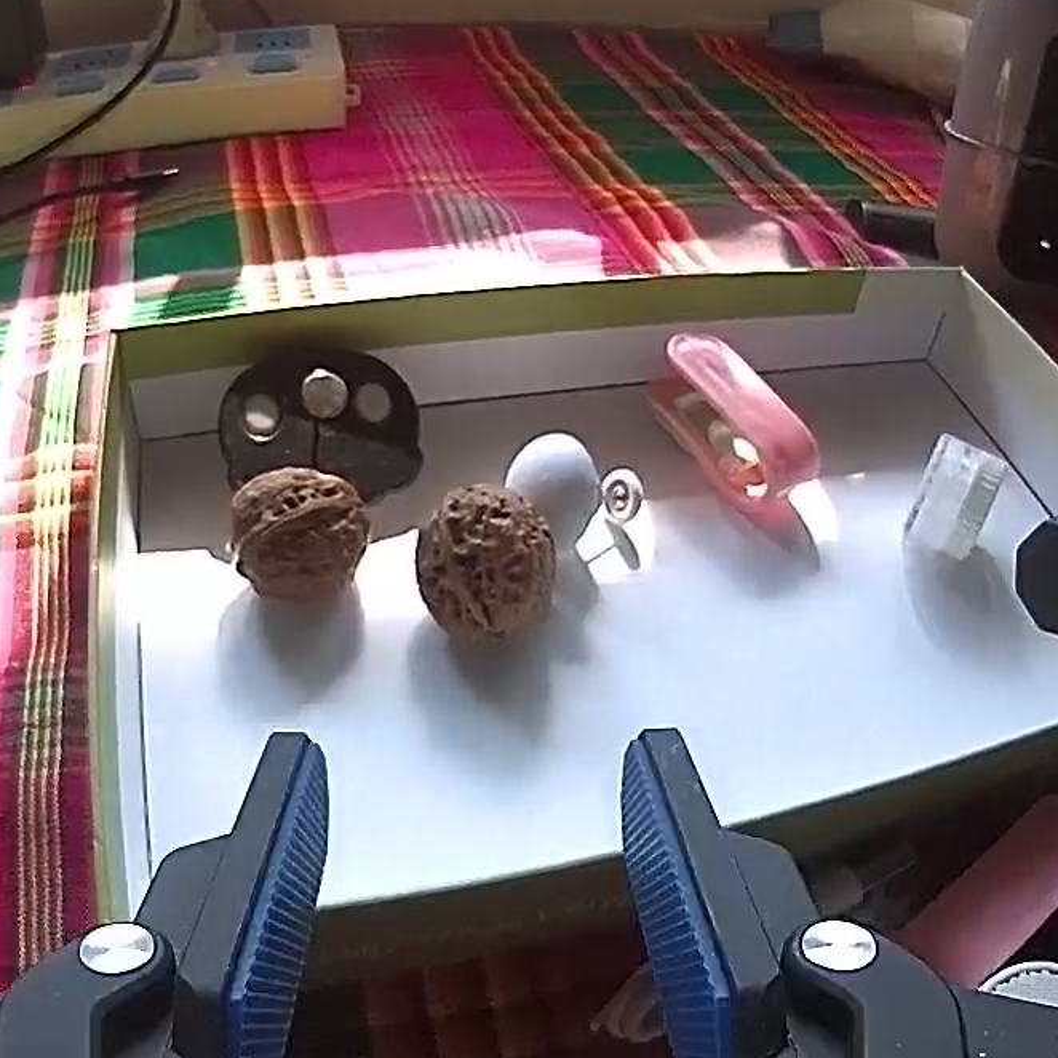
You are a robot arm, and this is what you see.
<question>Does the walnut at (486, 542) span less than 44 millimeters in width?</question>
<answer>yep</answer>
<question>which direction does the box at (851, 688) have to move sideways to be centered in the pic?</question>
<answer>left</answer>
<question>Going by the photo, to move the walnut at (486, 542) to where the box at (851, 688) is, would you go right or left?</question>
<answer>right</answer>
